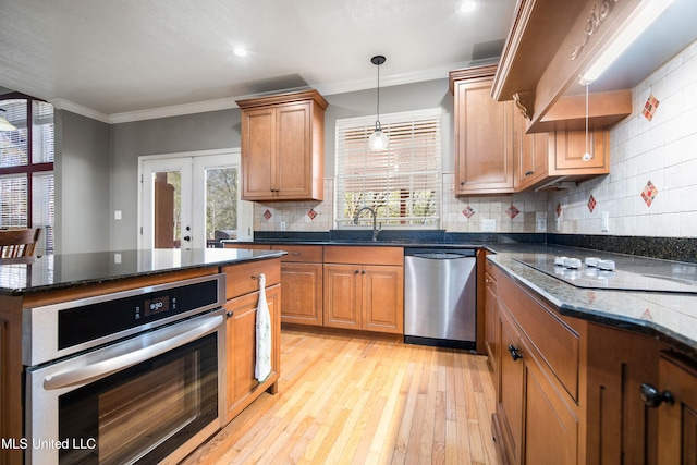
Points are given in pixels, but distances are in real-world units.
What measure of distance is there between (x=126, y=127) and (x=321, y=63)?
3242 mm

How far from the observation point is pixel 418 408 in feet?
5.71

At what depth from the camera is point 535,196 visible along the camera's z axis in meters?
2.90

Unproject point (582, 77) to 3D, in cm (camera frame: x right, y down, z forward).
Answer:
(88, -58, 115)

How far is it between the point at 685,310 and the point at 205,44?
11.3ft

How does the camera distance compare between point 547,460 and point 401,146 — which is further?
point 401,146

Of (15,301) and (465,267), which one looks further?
(465,267)

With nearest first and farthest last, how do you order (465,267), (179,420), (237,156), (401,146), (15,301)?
(15,301)
(179,420)
(465,267)
(401,146)
(237,156)

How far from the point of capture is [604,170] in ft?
5.90

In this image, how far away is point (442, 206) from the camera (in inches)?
125

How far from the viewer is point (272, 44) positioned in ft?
8.99

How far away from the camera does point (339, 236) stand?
349cm

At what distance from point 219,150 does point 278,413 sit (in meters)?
3.33

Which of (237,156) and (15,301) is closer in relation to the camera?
(15,301)

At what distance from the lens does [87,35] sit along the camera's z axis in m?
2.68

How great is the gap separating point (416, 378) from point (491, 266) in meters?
0.94

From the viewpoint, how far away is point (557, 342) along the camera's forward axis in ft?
2.42

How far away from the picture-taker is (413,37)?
2623mm

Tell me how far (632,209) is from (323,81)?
297 centimetres

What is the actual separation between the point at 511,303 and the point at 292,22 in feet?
8.42

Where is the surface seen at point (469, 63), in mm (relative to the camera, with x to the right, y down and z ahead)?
(1197, -1664, 3010)

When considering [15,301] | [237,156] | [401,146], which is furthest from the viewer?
[237,156]

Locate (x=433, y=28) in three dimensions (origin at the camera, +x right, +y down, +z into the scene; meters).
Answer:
(0.70, -1.67, 2.51)
